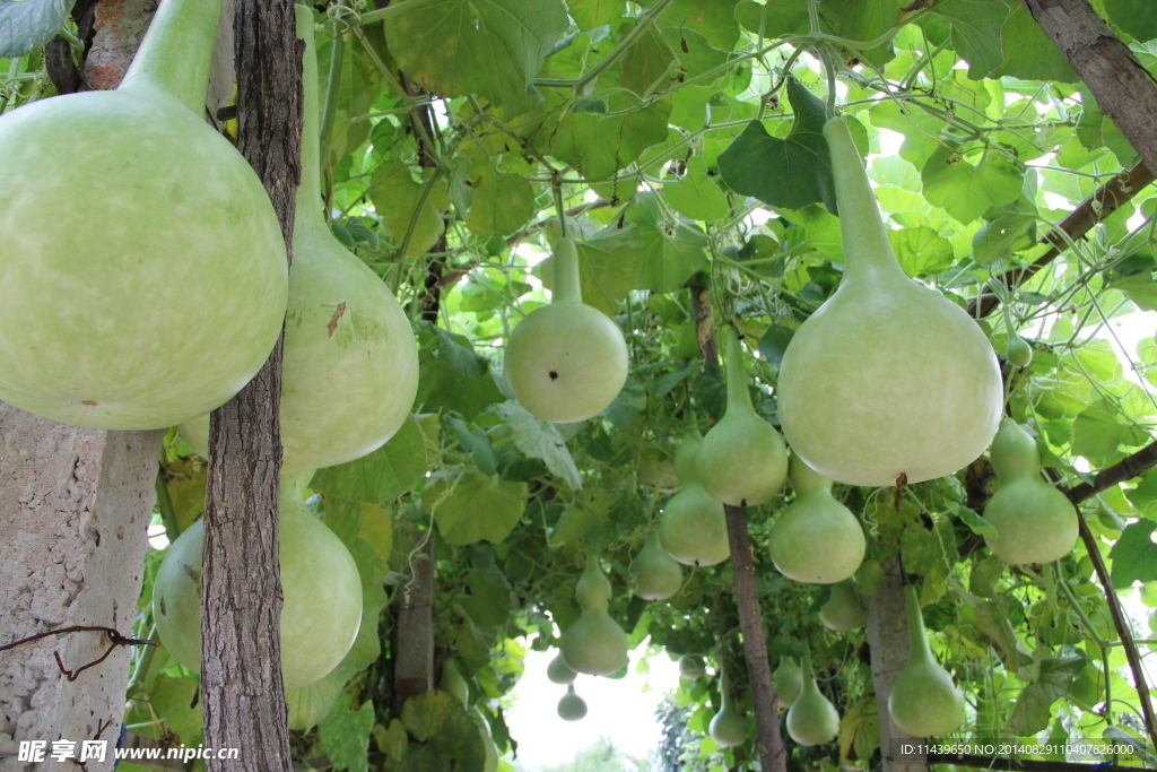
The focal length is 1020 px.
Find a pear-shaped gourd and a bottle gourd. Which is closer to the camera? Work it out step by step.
Pear-shaped gourd: at (335, 332), depth ~ 67.4 cm
Bottle gourd: at (885, 361), depth ~ 76.4 cm
Compare the depths: 67.4 < 76.4
Answer: pear-shaped gourd
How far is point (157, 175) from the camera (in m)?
0.524
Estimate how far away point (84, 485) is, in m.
0.701
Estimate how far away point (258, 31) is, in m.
0.648
